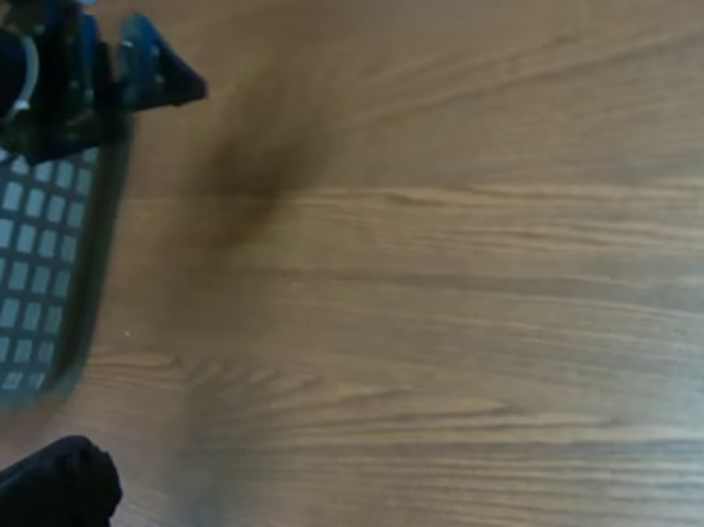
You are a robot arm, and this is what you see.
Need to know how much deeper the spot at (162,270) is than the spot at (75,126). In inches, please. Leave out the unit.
9.6

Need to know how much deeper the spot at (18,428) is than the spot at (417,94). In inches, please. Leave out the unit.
9.9

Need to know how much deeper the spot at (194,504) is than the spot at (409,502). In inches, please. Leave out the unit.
5.3

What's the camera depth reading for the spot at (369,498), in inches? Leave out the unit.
21.2

